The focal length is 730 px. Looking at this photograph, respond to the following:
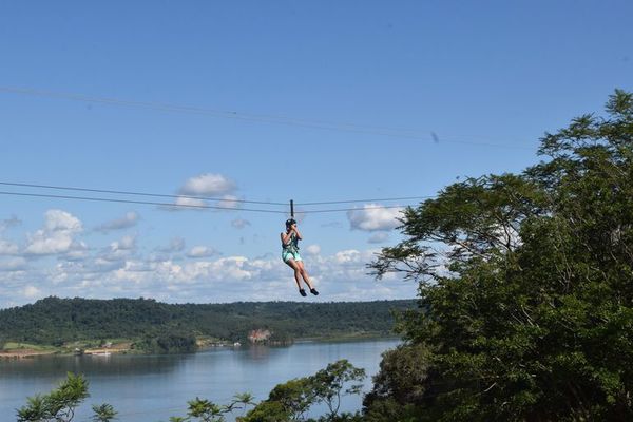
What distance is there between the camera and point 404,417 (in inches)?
1236

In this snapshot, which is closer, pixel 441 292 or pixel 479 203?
pixel 441 292

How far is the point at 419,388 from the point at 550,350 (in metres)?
26.8

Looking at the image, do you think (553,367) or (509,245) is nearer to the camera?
(553,367)

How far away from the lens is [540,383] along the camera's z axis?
1756 centimetres

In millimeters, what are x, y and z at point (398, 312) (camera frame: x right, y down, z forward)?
(2750, 3425, 24641)

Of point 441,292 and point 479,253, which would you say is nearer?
point 441,292

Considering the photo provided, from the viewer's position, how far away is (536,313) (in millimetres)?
17406

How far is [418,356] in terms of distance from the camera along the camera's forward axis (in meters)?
42.9

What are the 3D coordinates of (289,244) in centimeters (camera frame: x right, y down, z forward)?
(-48, 59, 1305)

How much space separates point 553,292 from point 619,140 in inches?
322

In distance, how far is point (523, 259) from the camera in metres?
18.8

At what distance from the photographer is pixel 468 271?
2011 cm

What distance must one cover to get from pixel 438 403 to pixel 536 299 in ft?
40.7

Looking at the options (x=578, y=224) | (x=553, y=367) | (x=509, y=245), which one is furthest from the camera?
(x=509, y=245)

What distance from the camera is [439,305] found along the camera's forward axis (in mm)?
19531

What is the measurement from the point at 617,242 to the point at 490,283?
323cm

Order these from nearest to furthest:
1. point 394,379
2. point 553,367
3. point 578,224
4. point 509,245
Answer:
point 553,367 < point 578,224 < point 509,245 < point 394,379

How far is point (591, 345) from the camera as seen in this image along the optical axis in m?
15.1

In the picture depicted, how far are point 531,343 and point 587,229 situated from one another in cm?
349

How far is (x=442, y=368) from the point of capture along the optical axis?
20312 millimetres

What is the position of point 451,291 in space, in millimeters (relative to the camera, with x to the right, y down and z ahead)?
(3546, 2128, 19312)

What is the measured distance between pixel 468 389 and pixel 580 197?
6.84m
